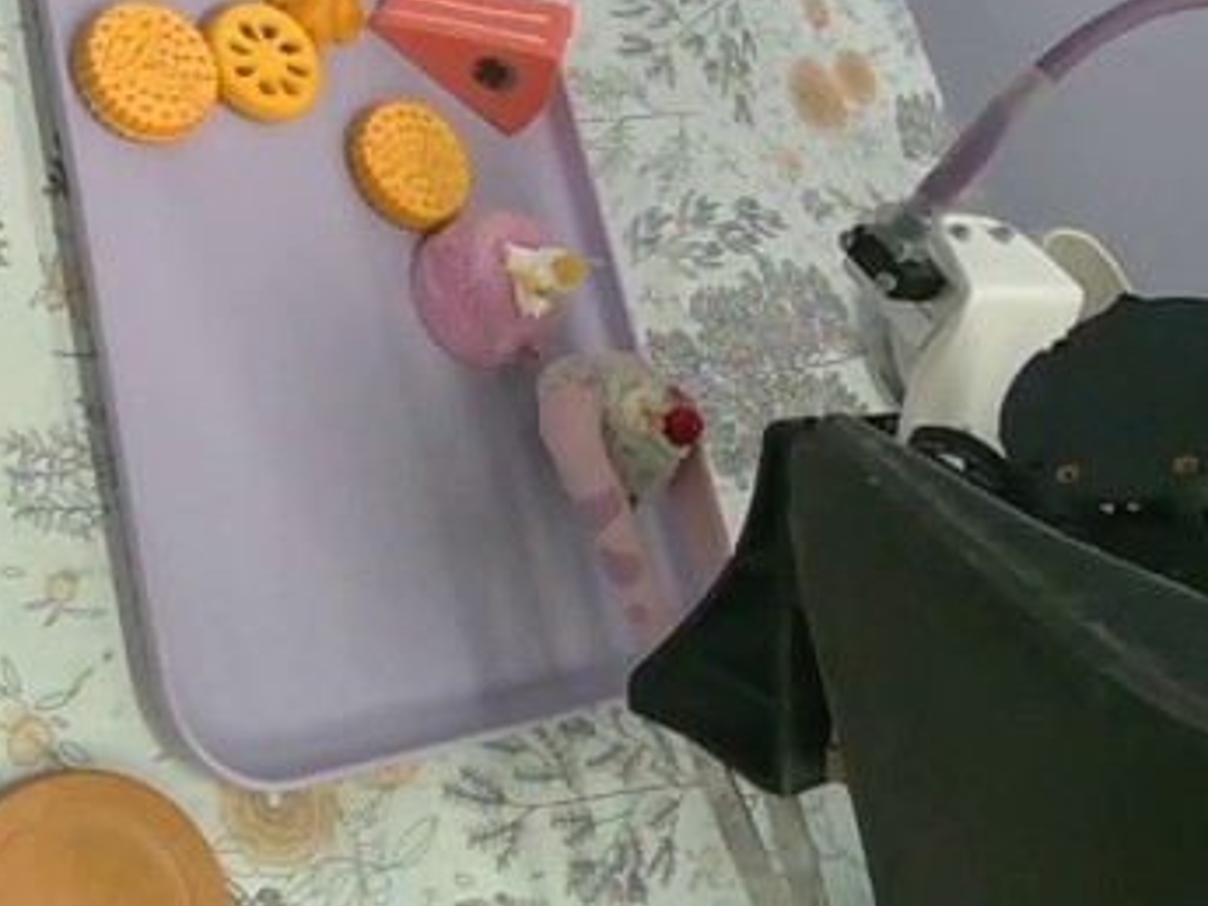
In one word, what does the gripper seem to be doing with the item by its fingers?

Grasping

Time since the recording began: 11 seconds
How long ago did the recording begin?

The recording began 11 seconds ago.

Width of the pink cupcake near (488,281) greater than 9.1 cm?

No

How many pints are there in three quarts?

There are six pints in three quarts.

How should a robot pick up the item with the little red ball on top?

Gently, by its sides, avoiding the topping.

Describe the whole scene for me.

A tray holding toy-like sweets and biscuits sits on a floral tablecloth. A dark gripper reaches in from the right, close to a pale item topped with a red ball. Part of a round orange-brown object shows in the bottom left corner.

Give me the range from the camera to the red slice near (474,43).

55.7 cm

